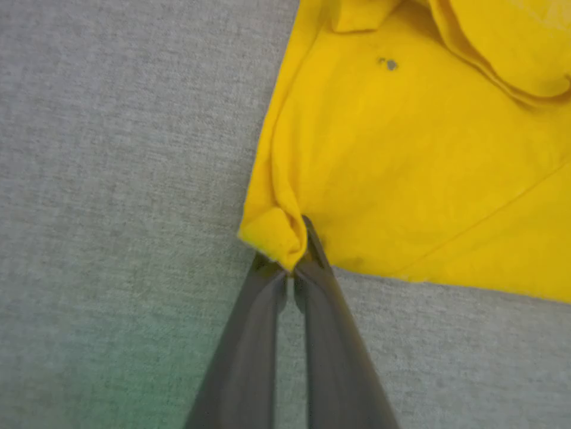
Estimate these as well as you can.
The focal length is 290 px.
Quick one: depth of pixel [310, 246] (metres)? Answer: approximately 0.090 metres
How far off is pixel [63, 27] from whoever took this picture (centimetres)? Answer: approximately 9.9 centimetres
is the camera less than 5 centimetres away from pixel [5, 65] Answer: nope
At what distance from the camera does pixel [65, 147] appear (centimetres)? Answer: approximately 9.4 centimetres
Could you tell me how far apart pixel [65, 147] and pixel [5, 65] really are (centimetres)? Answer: approximately 4.0 centimetres
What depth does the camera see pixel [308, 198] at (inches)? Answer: approximately 3.9 inches
